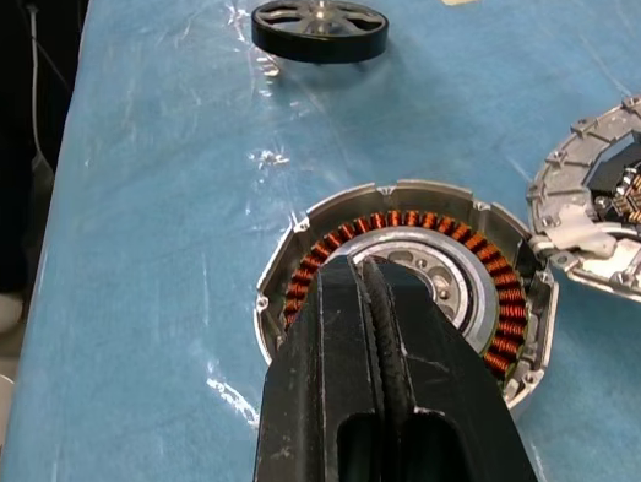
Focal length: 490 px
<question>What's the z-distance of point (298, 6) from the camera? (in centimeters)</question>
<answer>Approximately 28.1 cm.</answer>
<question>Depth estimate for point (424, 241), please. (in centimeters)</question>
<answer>Approximately 16.5 cm.</answer>
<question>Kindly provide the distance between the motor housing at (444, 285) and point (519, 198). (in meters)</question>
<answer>Approximately 0.071 m.</answer>
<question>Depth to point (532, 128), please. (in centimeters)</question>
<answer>Approximately 22.5 cm.</answer>
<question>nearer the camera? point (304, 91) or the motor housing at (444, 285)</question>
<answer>The motor housing at (444, 285).</answer>
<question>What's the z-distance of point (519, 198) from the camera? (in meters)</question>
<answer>Approximately 0.202 m.</answer>
